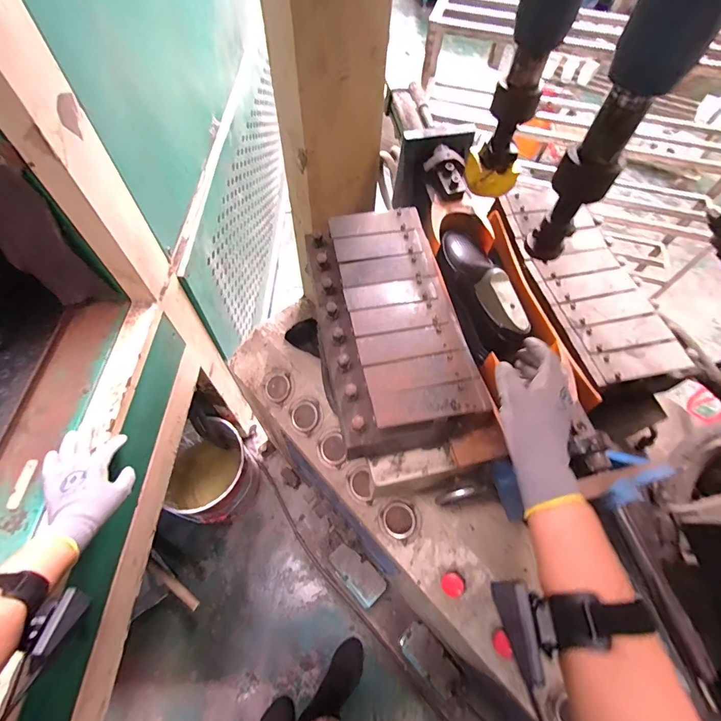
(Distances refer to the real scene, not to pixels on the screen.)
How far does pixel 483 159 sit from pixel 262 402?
0.684 meters

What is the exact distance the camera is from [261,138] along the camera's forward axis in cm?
149.5

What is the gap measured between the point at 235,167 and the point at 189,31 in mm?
399

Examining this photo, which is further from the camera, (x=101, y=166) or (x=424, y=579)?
(x=424, y=579)

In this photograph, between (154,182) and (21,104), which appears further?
(154,182)

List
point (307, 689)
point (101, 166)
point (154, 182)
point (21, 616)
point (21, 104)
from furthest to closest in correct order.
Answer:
1. point (307, 689)
2. point (154, 182)
3. point (101, 166)
4. point (21, 104)
5. point (21, 616)

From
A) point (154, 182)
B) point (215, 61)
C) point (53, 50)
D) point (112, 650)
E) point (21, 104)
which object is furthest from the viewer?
point (215, 61)

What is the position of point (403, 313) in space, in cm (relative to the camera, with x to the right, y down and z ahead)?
(6.9, -7.4, 59.9)

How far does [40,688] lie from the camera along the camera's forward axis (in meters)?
0.499

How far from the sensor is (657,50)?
0.304m

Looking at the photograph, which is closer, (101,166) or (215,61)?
(101,166)

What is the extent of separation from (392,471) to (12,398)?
673 millimetres

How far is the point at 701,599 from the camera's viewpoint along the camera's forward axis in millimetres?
465

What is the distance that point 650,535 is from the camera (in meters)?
0.508

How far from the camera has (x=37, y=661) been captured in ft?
1.214

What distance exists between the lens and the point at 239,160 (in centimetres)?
127.5

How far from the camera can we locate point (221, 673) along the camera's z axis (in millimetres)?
1228

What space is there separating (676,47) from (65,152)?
67.1 cm

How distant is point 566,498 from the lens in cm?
32.6

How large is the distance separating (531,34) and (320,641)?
1588mm

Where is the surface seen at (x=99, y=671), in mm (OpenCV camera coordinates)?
(-428, 511, 618)

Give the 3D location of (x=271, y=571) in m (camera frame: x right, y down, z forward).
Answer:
(-0.322, 0.761, 1.361)

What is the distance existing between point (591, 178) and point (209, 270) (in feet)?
2.913
